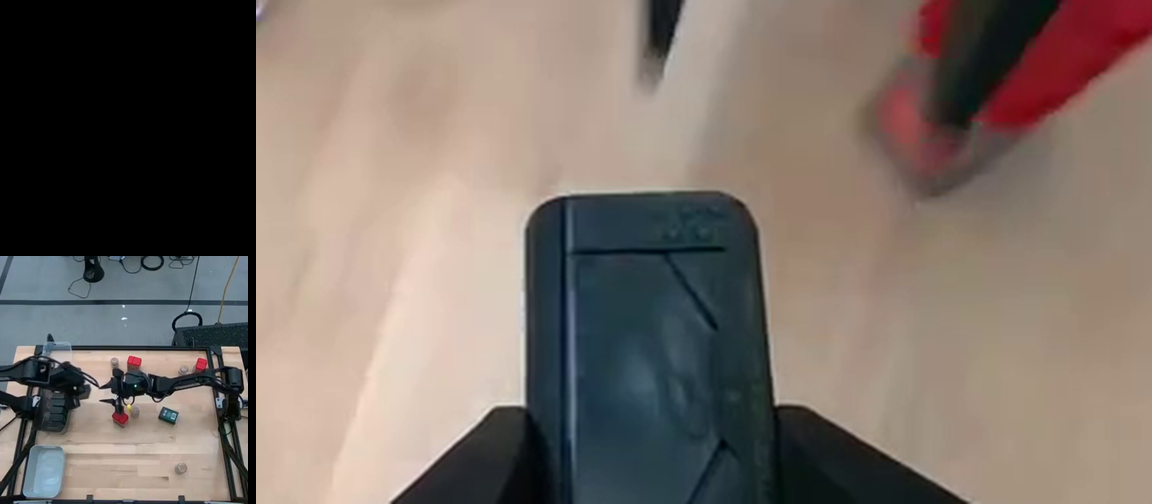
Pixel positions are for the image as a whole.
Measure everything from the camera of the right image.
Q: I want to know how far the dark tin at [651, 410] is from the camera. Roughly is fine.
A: Roughly 10 cm.
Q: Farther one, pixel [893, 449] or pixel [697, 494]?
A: Pixel [893, 449].
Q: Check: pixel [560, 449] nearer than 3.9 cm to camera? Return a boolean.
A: False
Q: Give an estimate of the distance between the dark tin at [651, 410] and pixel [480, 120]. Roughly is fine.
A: Roughly 26 cm.
